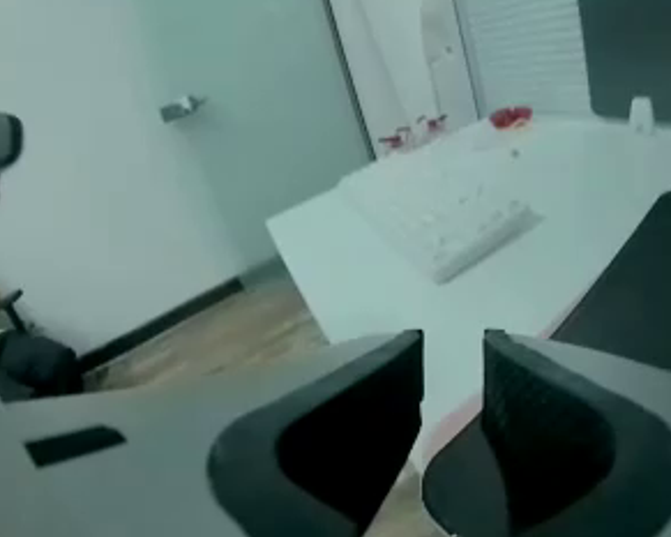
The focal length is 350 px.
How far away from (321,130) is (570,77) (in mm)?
1253

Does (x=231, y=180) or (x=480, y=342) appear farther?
(x=231, y=180)

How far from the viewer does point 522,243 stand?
32.8 centimetres

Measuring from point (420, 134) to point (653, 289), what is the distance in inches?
68.30

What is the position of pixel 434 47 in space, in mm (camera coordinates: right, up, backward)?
(513, 1269, -1685)

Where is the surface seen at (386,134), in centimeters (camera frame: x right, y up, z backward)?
(26.0, 74.2, -186.3)

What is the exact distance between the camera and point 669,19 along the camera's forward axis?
238mm

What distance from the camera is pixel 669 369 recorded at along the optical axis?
0.163 m

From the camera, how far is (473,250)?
0.330 meters

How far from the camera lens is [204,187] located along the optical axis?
5.334ft

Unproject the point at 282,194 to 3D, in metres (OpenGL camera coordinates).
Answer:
(-0.261, 0.341, -1.707)

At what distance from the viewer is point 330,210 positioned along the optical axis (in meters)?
0.591

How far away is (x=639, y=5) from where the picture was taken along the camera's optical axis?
265mm

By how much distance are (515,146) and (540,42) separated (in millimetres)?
244

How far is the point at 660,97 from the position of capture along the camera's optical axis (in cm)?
32.2

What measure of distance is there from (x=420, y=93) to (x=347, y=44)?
55.9 cm

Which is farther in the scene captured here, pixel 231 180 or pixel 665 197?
pixel 231 180

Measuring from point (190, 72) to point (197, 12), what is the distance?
0.829 ft

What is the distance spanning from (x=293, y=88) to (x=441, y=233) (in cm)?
137.9

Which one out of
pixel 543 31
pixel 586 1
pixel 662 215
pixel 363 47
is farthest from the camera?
pixel 363 47

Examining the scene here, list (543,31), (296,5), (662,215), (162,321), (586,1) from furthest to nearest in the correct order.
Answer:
(162,321)
(296,5)
(543,31)
(586,1)
(662,215)

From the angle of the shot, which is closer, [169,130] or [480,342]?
[480,342]

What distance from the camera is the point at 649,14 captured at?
0.262m
